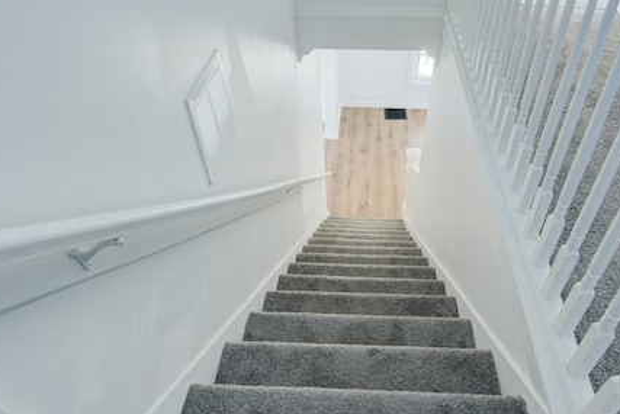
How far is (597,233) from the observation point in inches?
52.0

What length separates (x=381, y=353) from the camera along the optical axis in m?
1.47

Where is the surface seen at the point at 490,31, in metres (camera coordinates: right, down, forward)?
(0.79, -0.77, 1.67)

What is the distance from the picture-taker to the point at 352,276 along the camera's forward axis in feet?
8.86

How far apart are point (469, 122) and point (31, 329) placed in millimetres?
1769

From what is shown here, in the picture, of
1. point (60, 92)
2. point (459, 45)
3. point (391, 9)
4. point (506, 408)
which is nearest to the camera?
point (60, 92)

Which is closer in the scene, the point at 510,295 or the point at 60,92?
the point at 60,92

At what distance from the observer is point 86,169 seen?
0.84 m

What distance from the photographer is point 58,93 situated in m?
0.74

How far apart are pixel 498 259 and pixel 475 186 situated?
1.48ft

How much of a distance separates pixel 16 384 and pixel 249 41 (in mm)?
1581

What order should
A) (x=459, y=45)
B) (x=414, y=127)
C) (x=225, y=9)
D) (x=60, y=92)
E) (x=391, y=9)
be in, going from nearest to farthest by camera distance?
(x=60, y=92) → (x=225, y=9) → (x=459, y=45) → (x=391, y=9) → (x=414, y=127)

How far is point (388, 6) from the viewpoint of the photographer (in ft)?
9.90

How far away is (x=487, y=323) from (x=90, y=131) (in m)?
1.40

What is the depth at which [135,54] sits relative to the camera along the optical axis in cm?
96

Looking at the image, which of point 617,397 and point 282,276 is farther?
point 282,276

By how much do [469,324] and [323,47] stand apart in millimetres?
2610

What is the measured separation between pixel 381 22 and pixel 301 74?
33.6 inches

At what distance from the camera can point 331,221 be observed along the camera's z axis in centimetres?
509

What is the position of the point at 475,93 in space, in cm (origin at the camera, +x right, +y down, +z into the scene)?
(77, -53, 180)

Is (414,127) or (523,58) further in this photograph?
(414,127)

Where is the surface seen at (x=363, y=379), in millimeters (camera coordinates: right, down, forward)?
(189, 573, 1432)

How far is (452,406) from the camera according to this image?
3.88 feet
